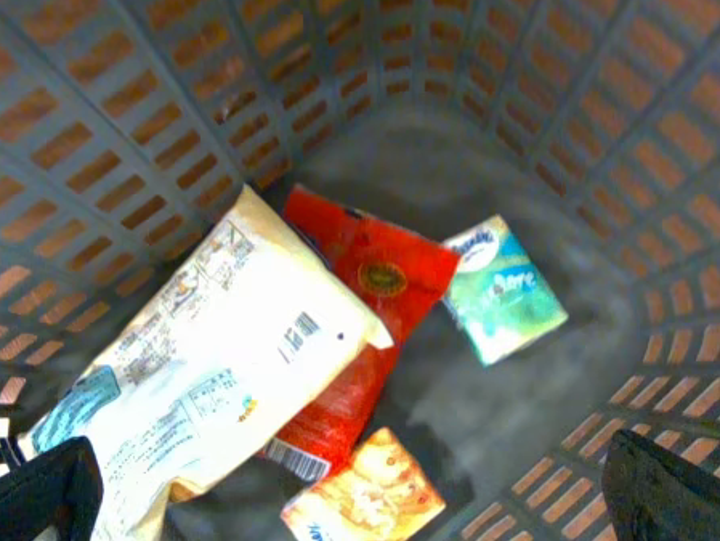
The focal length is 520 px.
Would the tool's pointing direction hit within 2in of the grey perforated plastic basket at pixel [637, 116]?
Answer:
no
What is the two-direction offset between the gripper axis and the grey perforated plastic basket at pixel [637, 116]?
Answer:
right by 5.0in and up by 1.4in
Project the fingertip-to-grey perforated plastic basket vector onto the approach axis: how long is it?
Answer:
6.7in
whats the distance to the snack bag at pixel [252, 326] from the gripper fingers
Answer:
7.3in
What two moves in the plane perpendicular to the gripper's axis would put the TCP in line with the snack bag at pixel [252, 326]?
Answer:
left by 2.1in and down by 2.8in
